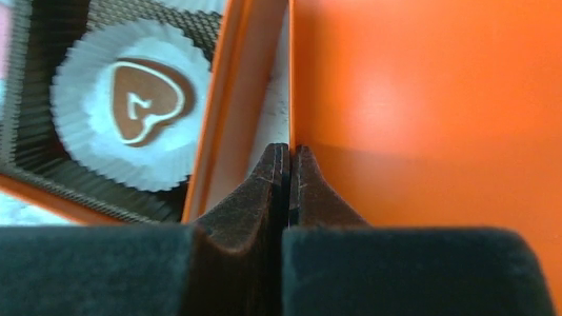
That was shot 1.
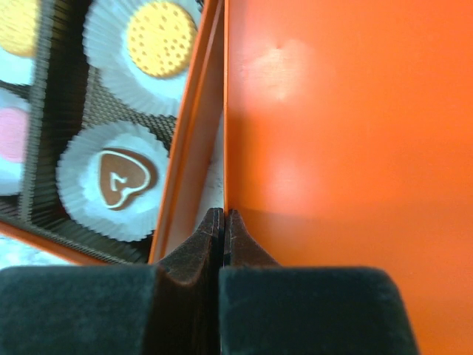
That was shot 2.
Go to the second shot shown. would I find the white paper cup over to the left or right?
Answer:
Left
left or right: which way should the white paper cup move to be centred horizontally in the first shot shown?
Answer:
Right
